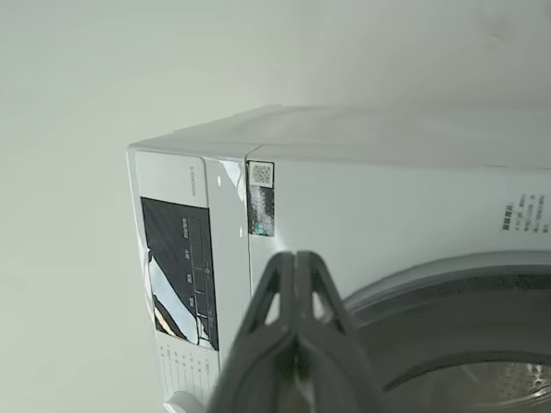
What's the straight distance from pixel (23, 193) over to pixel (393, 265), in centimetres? 115.5
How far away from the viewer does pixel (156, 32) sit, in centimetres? 101.3
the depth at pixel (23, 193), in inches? 48.8
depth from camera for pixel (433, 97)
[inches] 35.0
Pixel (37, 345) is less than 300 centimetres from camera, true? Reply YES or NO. YES
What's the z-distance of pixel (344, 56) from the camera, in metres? 0.914
